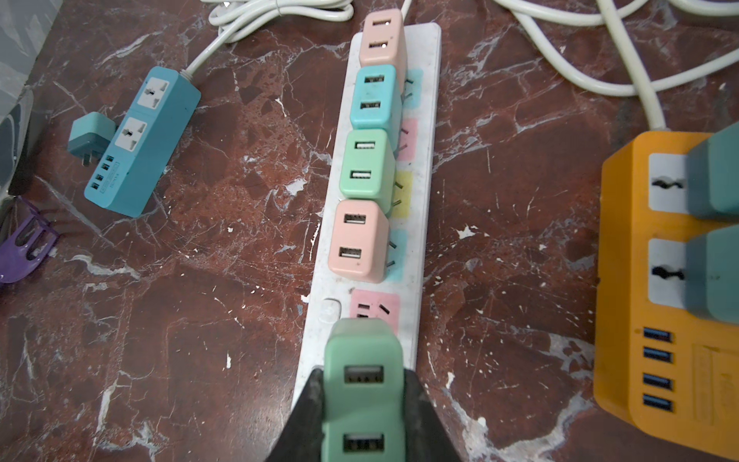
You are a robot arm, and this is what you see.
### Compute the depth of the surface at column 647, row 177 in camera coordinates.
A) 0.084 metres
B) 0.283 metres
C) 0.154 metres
C) 0.154 metres

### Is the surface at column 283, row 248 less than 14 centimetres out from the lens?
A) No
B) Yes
A) No

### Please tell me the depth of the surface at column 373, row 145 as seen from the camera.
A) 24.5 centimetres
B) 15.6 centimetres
B) 15.6 centimetres

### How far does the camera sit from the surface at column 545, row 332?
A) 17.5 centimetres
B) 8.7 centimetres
A) 17.5 centimetres

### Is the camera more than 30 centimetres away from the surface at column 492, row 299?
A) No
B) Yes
A) No

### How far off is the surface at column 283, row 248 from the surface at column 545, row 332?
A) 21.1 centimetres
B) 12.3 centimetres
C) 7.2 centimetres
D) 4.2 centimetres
A) 21.1 centimetres

